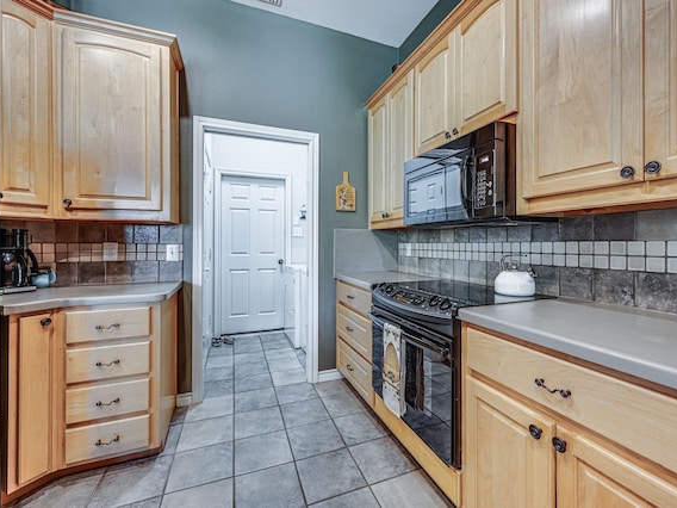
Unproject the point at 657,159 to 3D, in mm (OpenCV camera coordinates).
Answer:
(945, -280, 898)

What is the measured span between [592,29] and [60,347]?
2575mm

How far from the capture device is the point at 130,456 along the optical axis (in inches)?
69.5

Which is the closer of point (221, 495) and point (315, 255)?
point (221, 495)

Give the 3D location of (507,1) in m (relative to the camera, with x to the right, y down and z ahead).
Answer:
(0.75, -1.11, 1.38)

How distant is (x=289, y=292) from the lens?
3.92 meters

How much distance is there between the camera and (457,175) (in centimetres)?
164

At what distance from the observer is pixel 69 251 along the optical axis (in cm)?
216

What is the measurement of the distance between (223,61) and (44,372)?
7.37ft

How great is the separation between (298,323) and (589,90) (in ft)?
9.94

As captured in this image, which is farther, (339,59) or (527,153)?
(339,59)

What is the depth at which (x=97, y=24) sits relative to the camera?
1892 millimetres

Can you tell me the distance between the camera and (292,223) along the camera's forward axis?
410 cm

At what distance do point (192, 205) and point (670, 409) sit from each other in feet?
8.37

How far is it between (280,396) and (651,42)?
268 centimetres

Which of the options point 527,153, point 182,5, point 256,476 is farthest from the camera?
point 182,5

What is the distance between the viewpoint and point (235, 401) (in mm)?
2408

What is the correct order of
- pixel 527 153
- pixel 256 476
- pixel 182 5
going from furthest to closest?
pixel 182 5 → pixel 256 476 → pixel 527 153

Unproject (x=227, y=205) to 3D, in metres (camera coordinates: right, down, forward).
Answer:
(-1.35, -0.59, 4.01)

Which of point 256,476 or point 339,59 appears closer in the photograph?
point 256,476

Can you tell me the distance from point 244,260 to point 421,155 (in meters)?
2.84

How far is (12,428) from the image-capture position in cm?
148

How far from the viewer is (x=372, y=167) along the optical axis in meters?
2.74
